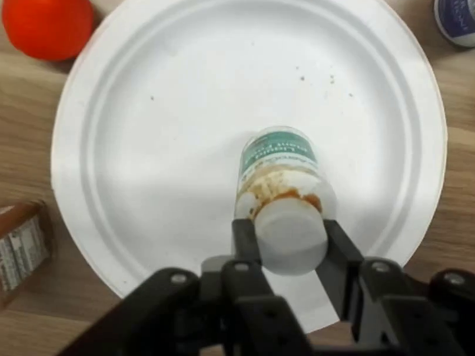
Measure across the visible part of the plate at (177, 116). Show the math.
True size ≈ 21.3 cm
Edge pixels: (52, 146), (442, 103)
Size in the image = sqrt((442 - 52)^2 + (146 - 103)^2) = 392 px
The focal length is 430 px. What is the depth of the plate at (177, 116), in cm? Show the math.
Distance from the camera = focal length * true size / size in the image = 430 * 21.3 / 392 = 23.4 cm
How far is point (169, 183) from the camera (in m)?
0.26
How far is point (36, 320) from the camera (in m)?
0.29
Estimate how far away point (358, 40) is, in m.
0.23
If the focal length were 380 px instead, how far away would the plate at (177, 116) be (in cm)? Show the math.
Distance from the camera = focal length * true size / size in the image = 380 * 21.3 / 392 = 20.6 cm
